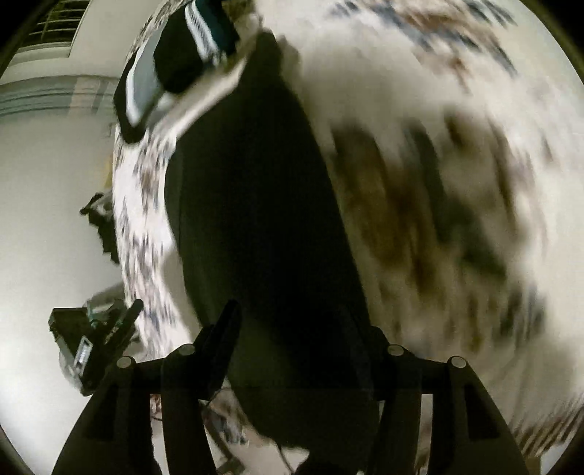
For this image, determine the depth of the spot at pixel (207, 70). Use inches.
10.7 in
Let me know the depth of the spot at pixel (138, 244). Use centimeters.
55.9 cm
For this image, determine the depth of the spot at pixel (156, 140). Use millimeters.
427 mm
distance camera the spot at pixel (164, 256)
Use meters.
0.448 m
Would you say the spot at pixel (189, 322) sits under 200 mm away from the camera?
No
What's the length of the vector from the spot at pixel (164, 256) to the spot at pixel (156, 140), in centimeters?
28.2 cm
